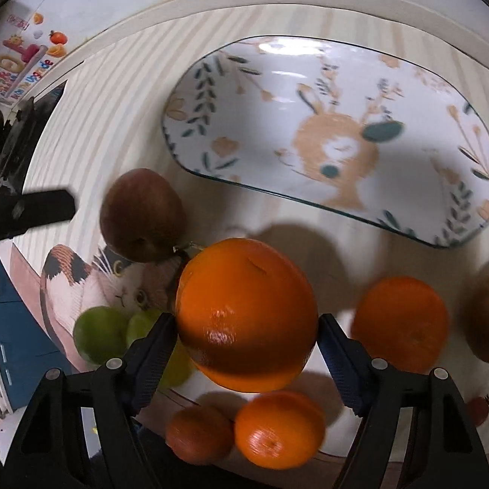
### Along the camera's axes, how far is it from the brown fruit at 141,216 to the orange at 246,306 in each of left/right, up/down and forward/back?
6.4 cm to the right; 4.4 cm down; 4.2 cm back.

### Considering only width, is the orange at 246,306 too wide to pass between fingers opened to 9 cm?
Nope.

